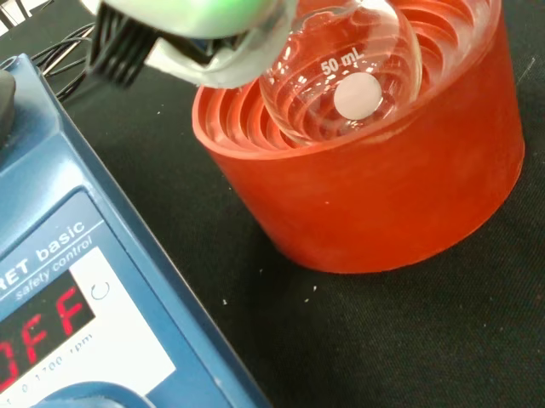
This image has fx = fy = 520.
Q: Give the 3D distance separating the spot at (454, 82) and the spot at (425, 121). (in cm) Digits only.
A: 1.1
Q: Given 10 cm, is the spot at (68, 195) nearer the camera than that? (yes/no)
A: no
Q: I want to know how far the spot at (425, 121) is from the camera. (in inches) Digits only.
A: 4.8
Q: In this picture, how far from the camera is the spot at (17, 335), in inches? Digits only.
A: 4.8
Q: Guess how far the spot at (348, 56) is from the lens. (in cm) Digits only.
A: 14.4
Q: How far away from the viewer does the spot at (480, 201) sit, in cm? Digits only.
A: 14.5
